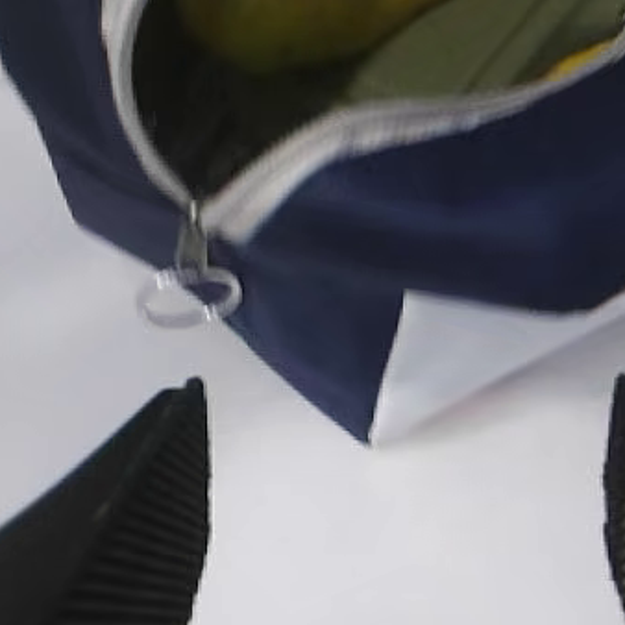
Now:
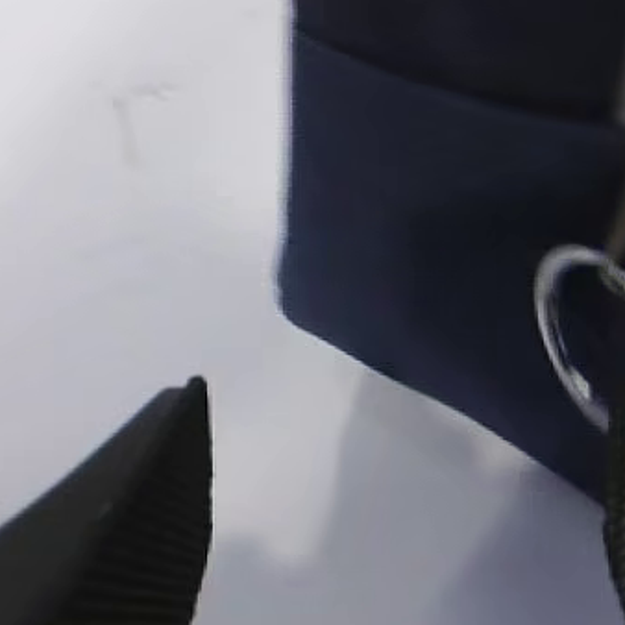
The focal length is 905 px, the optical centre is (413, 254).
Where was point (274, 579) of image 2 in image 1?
[64, 364]
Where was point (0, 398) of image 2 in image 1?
out of view
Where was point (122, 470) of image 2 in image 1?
on the gripper
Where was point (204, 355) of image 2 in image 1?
[38, 225]
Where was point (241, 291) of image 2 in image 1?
hidden
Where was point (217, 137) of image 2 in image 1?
hidden
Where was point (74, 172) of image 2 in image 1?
out of view
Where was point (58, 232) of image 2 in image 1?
out of view
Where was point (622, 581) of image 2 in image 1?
on the gripper
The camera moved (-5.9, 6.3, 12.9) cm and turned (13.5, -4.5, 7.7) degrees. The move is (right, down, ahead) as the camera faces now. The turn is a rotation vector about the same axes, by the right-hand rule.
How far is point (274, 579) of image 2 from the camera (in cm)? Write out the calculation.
In image 1: (64, 364)
Lens distortion: small
Corrected for the turn = (64, 364) rotated by (-13.5, 4.5, -7.7) degrees = (157, 629)
Disparity in x = 157 - 274 = -117 px
Pixels from centre = 157 - 413 = -256 px
Depth = (focal length * move right - pixels from centre * move ahead) / disparity = (905 * (-5.9) - (-256) * 12.9) / (-117) = (-5339.5 - (-3302.4)) / (-117) = -2037.1 / (-117) = 17.4 cm
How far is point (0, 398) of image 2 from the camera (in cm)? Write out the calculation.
In image 1: out of view, so can't triangulate
Depth by eye: about 21.2 cm
